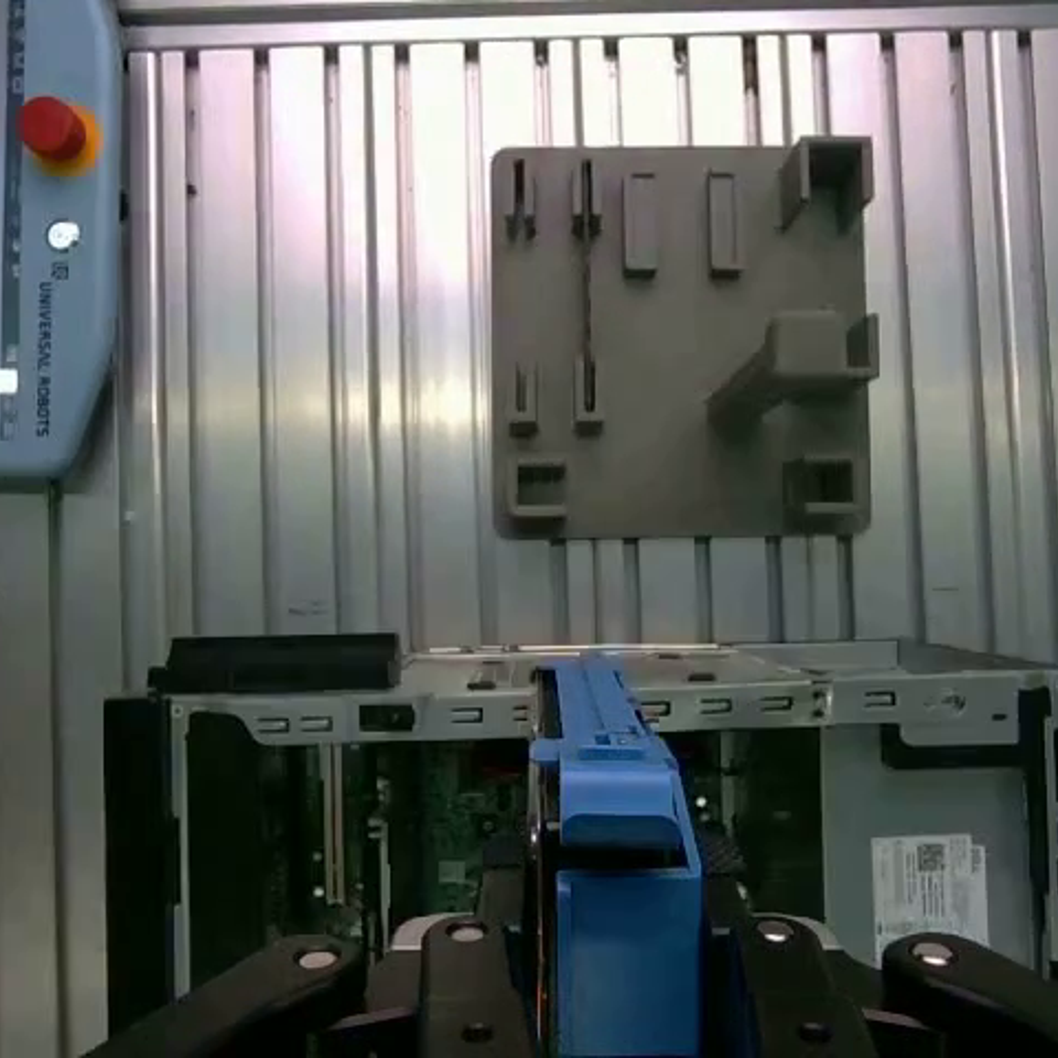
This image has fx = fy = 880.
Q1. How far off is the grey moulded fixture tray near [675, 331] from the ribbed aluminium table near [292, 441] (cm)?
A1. About 22.1 cm.

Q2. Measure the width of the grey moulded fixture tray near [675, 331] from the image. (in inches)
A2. It measures about 8.0 in.

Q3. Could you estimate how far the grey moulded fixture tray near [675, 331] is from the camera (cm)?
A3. Depth: 48.2 cm.

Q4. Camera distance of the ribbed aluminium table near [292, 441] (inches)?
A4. Depth: 19.2 in.

